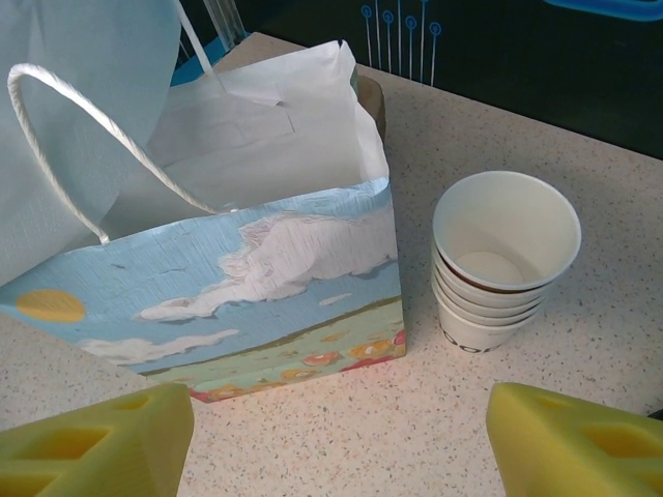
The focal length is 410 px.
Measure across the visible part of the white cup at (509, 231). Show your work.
Real span ≈ 8.7 cm
Opposite edges: (433, 231), (580, 231)
Apparent span = 580 - 433 = 147 px
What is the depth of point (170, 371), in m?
0.311
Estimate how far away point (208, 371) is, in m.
0.324
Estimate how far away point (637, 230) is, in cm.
42.5
